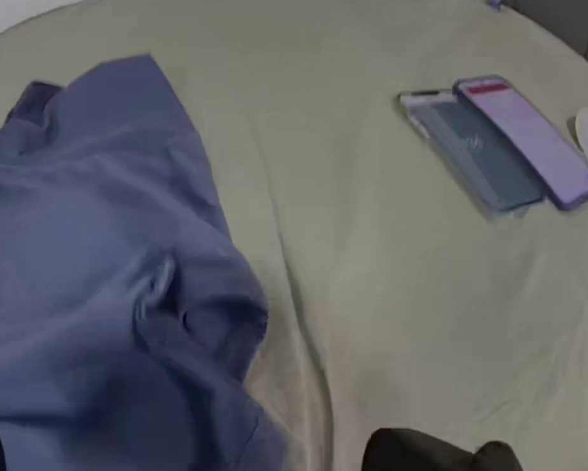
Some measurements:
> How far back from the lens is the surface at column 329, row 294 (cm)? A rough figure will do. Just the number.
20
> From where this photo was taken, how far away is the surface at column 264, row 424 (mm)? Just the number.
147
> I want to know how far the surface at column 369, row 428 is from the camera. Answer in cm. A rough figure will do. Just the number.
15
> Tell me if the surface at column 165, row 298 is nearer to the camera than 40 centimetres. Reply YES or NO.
YES
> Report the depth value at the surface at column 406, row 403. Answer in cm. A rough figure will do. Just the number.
16
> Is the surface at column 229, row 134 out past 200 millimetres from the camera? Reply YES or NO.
YES
